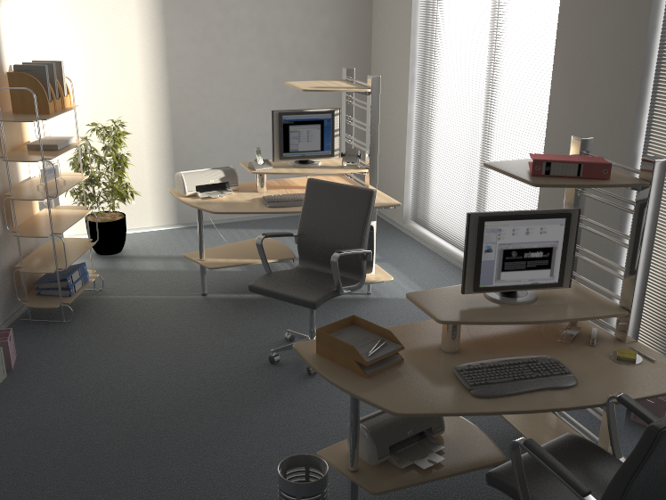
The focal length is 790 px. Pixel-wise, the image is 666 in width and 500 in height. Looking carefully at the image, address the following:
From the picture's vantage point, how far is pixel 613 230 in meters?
3.55

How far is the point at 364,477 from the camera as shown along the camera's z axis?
330 centimetres

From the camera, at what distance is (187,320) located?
5.46 m

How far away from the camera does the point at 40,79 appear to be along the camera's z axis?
5.13 meters

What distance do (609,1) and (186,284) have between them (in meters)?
3.54

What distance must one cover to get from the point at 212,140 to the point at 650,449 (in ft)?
18.5

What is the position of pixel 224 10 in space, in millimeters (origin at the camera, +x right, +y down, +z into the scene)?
(-942, -2085, 6999)

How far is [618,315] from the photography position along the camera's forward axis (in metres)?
3.44

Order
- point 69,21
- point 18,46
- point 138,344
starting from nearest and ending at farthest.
1. point 138,344
2. point 18,46
3. point 69,21

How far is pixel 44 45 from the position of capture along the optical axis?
6543 millimetres

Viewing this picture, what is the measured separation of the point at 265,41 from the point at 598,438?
483cm

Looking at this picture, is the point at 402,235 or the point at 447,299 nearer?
the point at 447,299

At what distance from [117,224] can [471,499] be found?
4088 millimetres

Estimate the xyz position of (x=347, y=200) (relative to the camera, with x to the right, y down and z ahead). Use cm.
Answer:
(9, -30, 483)

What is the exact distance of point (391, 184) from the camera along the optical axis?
24.8 feet

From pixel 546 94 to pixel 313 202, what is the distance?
1.77m

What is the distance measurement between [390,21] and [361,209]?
120 inches

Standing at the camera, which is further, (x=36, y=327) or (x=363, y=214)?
(x=36, y=327)

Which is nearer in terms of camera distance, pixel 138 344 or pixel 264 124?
pixel 138 344

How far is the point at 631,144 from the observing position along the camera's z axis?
454 cm

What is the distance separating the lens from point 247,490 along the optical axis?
3664 mm

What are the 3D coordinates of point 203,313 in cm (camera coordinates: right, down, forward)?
(-91, 45, 558)

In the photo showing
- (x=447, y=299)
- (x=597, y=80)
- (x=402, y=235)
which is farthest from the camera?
(x=402, y=235)
